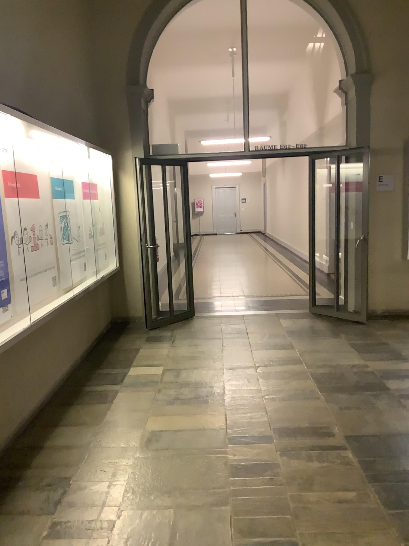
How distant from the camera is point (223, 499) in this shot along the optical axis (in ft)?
7.80

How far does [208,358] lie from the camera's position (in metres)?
4.50

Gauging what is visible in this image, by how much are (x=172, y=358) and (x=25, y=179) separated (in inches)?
88.2

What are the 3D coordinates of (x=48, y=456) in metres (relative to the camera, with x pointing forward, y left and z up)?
(2.84, 0.98, -1.20)

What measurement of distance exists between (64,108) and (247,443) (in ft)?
11.1

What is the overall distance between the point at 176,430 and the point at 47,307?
142 cm

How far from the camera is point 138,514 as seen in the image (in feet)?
7.52

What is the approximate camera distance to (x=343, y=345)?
4.66m

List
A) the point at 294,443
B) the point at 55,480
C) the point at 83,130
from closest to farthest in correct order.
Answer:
the point at 55,480 → the point at 294,443 → the point at 83,130

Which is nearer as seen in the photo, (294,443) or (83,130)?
(294,443)

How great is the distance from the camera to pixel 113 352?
4.83 metres

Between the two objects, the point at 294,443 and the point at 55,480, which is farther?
the point at 294,443

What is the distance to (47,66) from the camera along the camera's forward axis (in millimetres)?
3939

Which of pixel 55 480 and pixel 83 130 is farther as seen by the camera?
pixel 83 130

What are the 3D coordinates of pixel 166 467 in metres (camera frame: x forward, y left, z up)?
(2.69, 0.22, -1.20)

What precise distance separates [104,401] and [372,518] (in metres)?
2.17

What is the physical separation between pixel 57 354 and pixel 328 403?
2.29 metres

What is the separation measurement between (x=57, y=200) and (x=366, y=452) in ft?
10.1

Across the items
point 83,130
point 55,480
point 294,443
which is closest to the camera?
point 55,480

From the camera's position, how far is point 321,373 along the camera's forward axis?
13.0 ft

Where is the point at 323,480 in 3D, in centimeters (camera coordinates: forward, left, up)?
(249, -67, -118)

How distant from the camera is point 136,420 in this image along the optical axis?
10.8 ft

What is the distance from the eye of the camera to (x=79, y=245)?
4.50 meters
